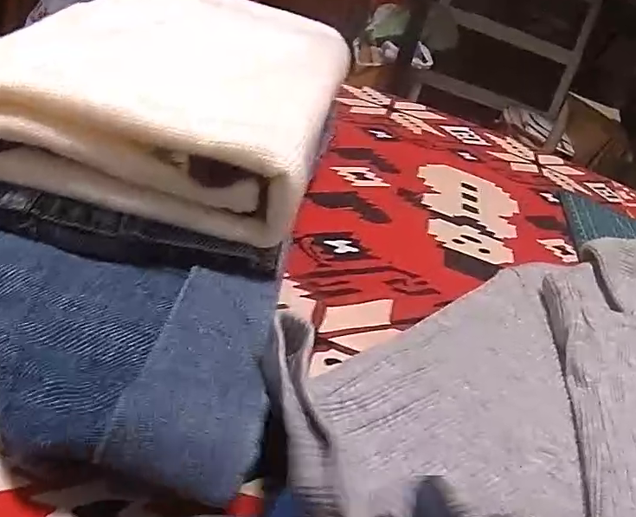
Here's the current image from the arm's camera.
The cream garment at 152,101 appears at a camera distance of 0.210 m.
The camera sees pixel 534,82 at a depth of 1.851 m.
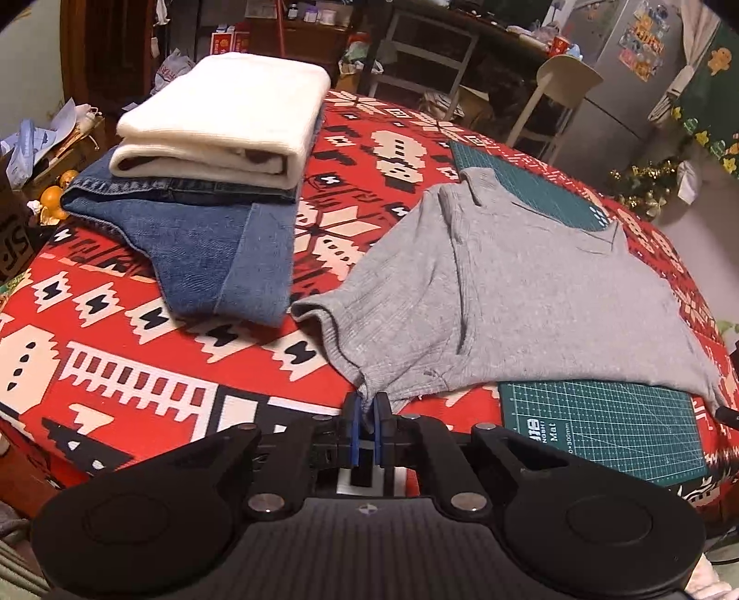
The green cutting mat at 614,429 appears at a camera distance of 0.208 m.
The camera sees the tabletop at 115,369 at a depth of 0.145 m.
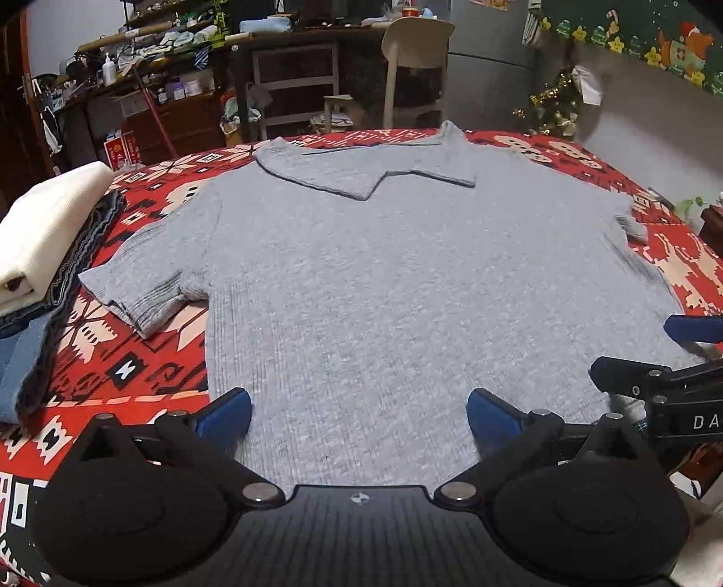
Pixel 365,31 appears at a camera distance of 1.181 m.
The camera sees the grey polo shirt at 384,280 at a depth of 0.216 m.
